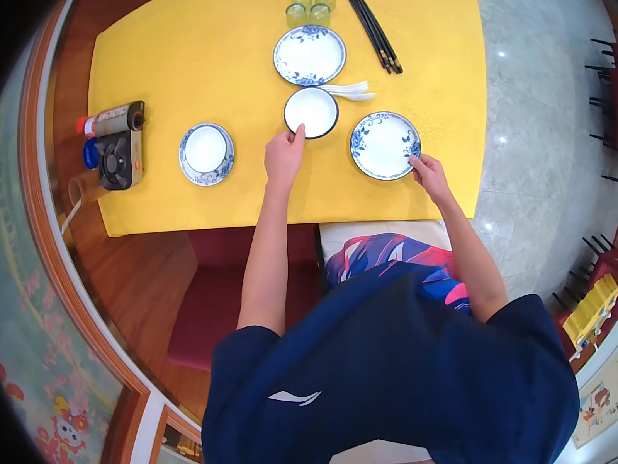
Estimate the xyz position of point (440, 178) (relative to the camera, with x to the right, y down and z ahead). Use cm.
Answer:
(28.5, -12.0, 45.0)

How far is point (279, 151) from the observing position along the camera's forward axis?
44.0 centimetres

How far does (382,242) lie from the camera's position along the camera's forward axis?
496 mm

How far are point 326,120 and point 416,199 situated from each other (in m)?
0.32

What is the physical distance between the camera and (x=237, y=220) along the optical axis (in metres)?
0.64

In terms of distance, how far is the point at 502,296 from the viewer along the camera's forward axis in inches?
11.77

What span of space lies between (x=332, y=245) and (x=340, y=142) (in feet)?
0.85

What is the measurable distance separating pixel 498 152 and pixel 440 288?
4.850 ft

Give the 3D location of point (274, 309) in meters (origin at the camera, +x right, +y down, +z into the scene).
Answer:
(-0.059, 0.127, 0.376)

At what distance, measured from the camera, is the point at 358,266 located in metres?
0.47

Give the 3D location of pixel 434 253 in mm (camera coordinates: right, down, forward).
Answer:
(282, 47, 480)

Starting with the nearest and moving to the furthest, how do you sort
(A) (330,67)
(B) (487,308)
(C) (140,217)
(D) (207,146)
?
1. (B) (487,308)
2. (A) (330,67)
3. (D) (207,146)
4. (C) (140,217)

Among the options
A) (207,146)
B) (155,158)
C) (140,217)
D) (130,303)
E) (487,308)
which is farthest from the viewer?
(130,303)

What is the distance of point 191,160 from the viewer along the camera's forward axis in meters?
0.51

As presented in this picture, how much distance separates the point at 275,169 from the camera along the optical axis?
0.44 m

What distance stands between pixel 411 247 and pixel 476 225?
1280 millimetres

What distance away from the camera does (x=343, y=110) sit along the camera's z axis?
20.10 inches

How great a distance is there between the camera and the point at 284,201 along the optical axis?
44.3cm

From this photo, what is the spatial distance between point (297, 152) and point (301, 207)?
0.19 meters

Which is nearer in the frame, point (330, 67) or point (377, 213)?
point (330, 67)

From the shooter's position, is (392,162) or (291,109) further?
(392,162)

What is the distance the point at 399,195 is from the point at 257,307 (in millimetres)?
443
